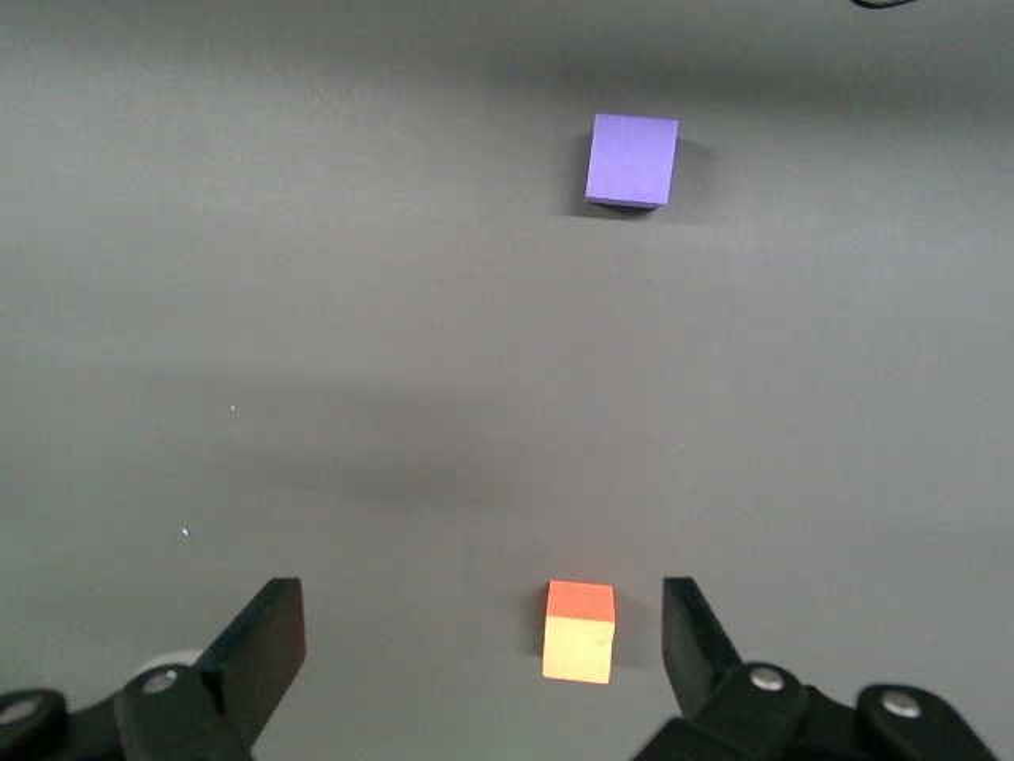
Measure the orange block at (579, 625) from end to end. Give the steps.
Physical span: about 8.3 cm
Edge pixels: (575, 679), (583, 584)
Span in pixels = sqrt((583 - 575)^2 + (679 - 584)^2) = 95 px
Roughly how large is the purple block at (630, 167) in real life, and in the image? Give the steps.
Physical span: about 6.3 cm
Edge pixels: (627, 204), (636, 116)
Span in pixels = sqrt((636 - 627)^2 + (204 - 116)^2) = 88 px
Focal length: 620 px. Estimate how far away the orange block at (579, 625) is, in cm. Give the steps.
Distance from the camera = focal length * physical span / span in pixels = 620 * 8.3 / 95 = 54.2 cm
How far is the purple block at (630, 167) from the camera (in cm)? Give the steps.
Distance from the camera = focal length * physical span / span in pixels = 620 * 6.3 / 88 = 44.4 cm
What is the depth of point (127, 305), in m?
0.587
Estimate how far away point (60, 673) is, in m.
0.690
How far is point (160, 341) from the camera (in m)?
0.590
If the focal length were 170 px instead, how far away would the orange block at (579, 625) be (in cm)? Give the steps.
Distance from the camera = focal length * physical span / span in pixels = 170 * 8.3 / 95 = 14.9 cm
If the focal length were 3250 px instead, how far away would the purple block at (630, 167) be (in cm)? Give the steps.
Distance from the camera = focal length * physical span / span in pixels = 3250 * 6.3 / 88 = 232.7 cm
